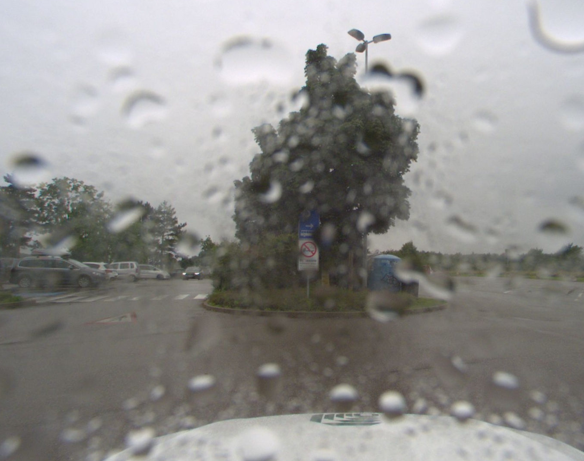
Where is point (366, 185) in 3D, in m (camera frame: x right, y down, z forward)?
(2.18, -1.26, 11.88)

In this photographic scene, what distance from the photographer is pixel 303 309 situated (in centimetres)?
1136

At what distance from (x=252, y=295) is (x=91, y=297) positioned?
1540 centimetres

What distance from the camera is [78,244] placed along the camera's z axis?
59635 mm

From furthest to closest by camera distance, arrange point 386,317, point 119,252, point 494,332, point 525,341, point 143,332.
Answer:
point 119,252
point 386,317
point 143,332
point 494,332
point 525,341

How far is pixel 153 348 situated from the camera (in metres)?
7.20

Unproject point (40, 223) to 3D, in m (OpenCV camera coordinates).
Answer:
(-35.47, -0.91, 64.89)

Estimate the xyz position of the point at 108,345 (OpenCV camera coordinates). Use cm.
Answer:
(-320, 202, 775)

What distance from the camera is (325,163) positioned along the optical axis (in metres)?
11.7

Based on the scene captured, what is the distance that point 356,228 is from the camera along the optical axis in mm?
12343

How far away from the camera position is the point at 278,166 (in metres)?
13.1

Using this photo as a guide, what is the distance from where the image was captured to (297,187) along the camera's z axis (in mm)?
11701

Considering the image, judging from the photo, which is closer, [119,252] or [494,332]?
[494,332]

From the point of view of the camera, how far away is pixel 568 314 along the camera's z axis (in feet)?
36.2

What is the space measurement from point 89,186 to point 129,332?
62.8 meters

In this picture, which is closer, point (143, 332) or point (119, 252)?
point (143, 332)

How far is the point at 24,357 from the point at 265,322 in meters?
4.75

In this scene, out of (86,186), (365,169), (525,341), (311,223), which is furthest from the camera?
(86,186)

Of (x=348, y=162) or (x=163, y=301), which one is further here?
(x=163, y=301)

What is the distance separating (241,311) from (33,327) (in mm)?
4647

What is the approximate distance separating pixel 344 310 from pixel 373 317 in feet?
2.61

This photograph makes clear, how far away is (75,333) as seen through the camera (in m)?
9.09

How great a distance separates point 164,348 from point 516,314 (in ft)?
30.1
